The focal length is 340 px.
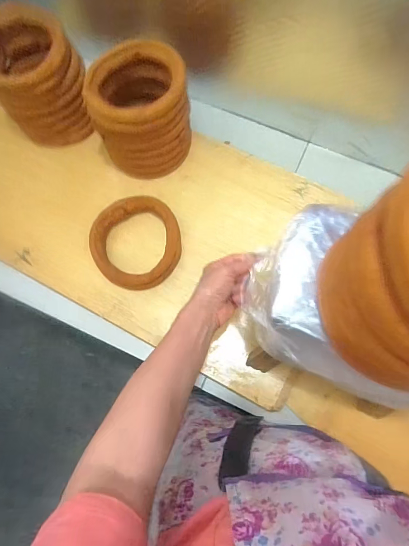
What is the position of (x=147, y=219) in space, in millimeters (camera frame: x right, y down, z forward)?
(-104, -97, 622)

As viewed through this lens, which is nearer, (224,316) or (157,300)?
(224,316)

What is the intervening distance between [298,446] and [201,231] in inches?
14.98

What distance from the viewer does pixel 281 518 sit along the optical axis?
0.215 meters

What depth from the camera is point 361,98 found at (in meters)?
0.638

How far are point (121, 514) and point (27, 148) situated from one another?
713 mm

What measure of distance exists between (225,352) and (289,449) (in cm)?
22.2

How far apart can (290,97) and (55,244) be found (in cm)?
55.2

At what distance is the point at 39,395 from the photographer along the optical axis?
4.589 feet

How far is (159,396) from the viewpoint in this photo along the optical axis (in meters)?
0.352

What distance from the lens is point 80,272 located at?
61.6cm

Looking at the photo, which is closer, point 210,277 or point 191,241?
point 210,277

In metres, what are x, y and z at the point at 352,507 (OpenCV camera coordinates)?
(0.095, 0.151, 0.220)

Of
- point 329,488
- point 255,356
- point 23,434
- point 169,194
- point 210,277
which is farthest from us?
point 23,434

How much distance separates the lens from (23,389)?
1.381 metres

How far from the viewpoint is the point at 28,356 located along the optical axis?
1.388 m

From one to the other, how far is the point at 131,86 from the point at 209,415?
1.874 feet

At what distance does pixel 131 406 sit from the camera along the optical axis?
33.8 centimetres

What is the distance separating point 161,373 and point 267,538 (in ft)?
0.626

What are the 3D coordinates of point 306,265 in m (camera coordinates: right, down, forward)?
(0.108, -0.007, 0.363)

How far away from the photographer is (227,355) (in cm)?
57.4

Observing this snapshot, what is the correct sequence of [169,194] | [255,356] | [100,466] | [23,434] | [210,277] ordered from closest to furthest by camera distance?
[100,466] → [210,277] → [255,356] → [169,194] → [23,434]
